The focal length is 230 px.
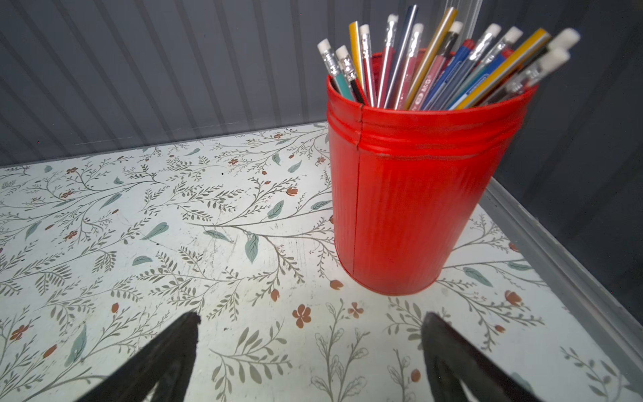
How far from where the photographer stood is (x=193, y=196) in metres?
0.319

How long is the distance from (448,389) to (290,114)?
448mm

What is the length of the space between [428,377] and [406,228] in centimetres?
7.1

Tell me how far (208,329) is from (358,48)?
23.7cm

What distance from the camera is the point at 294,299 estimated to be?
0.205 meters

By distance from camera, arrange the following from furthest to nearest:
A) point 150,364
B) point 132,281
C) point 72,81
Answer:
point 72,81
point 132,281
point 150,364

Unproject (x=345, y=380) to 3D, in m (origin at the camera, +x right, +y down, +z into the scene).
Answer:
(0.026, 0.124, 0.161)

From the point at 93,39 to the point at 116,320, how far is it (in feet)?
1.329

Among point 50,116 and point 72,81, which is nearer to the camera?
point 72,81

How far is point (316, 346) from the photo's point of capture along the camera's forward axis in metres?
0.177

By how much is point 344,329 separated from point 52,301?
292 mm

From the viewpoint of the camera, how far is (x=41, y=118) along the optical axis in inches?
16.86

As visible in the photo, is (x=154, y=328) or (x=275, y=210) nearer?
(x=154, y=328)

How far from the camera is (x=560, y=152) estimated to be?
248 millimetres

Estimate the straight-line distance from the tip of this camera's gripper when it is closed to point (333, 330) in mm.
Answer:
106

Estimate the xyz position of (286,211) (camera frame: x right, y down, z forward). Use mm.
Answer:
(-29, 19, 280)

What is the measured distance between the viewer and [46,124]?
43.8 cm

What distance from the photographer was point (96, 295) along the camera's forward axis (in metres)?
0.229

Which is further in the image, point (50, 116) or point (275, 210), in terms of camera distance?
point (50, 116)

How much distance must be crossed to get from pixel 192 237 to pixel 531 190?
1.378ft

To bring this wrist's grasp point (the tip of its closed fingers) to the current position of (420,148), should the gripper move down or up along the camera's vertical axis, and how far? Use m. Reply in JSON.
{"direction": "up", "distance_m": 0.071}

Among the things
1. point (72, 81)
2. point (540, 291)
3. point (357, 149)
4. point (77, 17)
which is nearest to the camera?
point (357, 149)

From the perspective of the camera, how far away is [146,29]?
1.164 ft

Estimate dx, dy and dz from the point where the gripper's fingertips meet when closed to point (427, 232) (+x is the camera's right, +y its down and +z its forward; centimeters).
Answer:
(7.6, -2.8, 5.0)

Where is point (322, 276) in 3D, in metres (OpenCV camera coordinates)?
(0.012, 0.073, 0.217)

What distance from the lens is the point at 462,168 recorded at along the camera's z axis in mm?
113

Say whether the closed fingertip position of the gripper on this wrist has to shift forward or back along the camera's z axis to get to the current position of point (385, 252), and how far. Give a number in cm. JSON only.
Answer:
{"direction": "forward", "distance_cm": 6.9}
